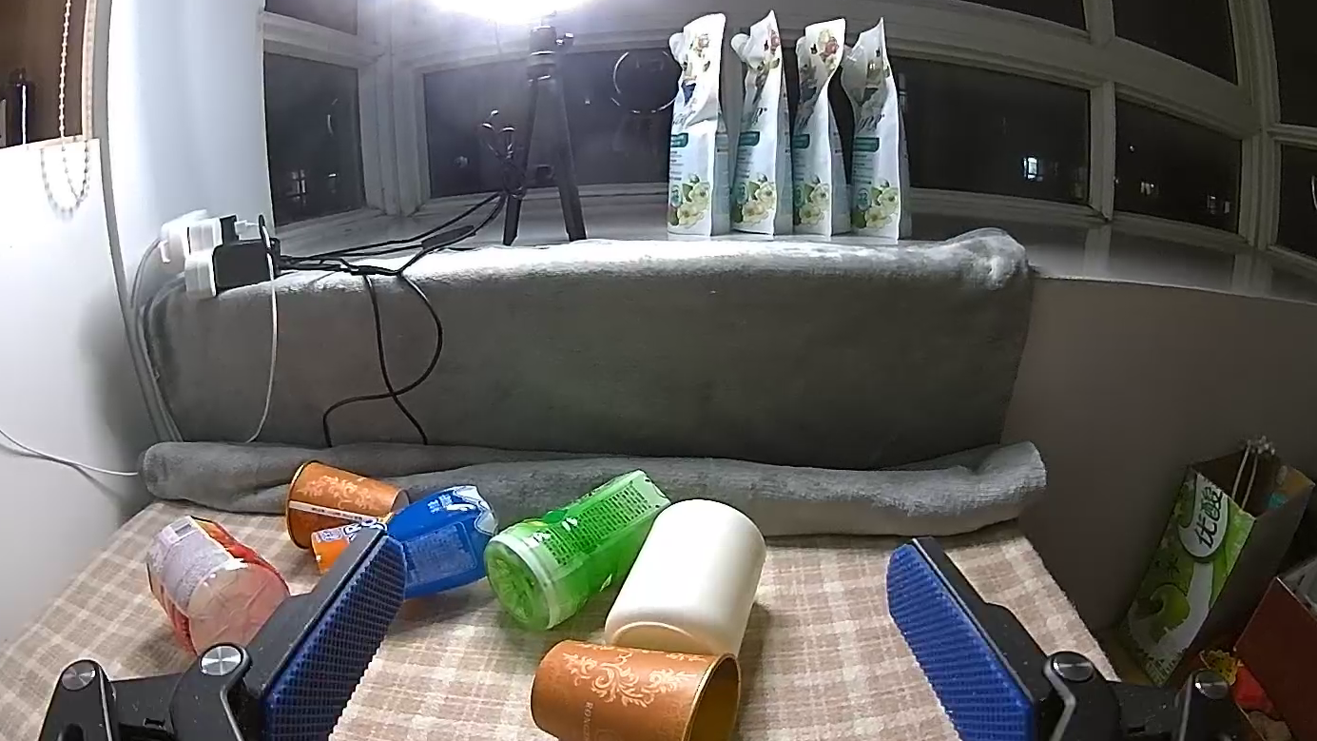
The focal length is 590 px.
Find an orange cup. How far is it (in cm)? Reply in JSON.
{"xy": [629, 709], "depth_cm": 21.8}
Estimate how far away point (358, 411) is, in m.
0.460
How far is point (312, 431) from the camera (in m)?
0.475
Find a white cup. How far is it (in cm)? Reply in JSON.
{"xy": [691, 580], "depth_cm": 28.2}
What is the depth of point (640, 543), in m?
0.362
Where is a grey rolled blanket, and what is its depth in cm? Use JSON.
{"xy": [877, 485], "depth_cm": 38.6}
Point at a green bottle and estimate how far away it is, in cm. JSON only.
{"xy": [572, 552], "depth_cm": 32.9}
